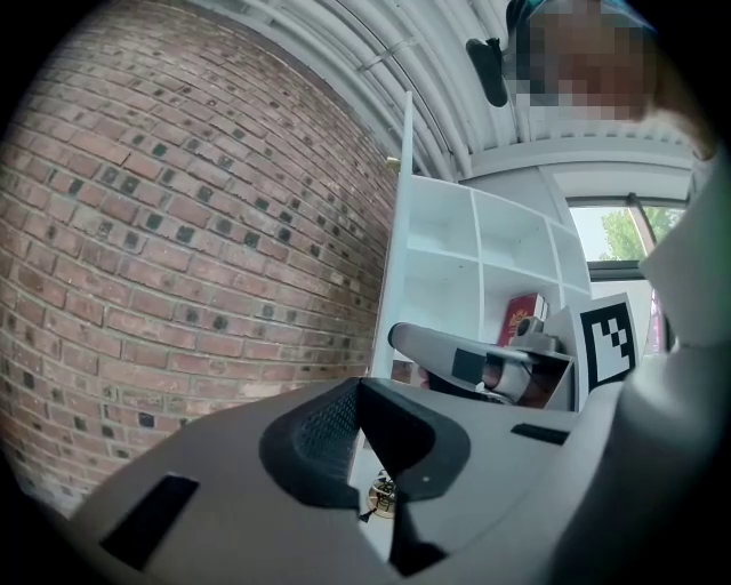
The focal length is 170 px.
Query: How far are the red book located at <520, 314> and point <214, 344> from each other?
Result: 1027 millimeters
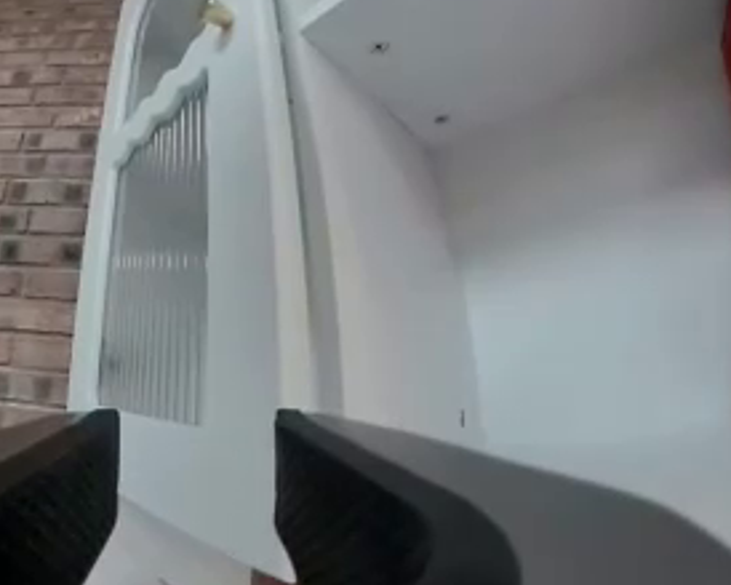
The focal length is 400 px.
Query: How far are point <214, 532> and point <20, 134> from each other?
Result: 801 millimeters
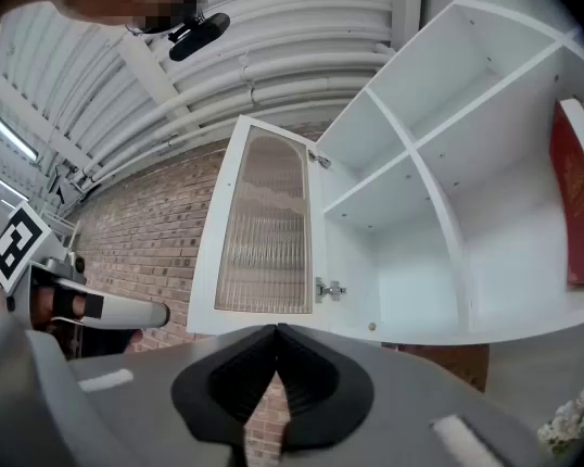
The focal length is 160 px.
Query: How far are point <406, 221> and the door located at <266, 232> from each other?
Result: 425 millimeters
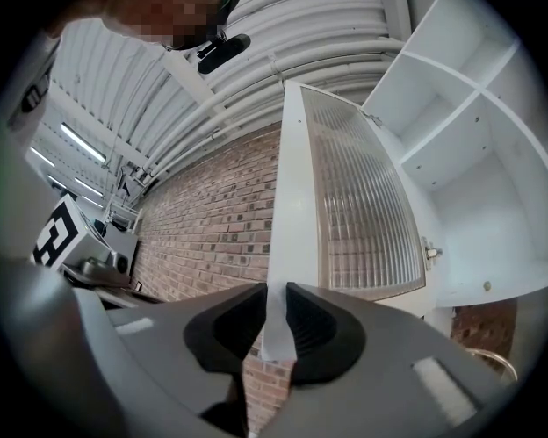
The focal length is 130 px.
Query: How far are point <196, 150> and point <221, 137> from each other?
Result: 411 millimeters
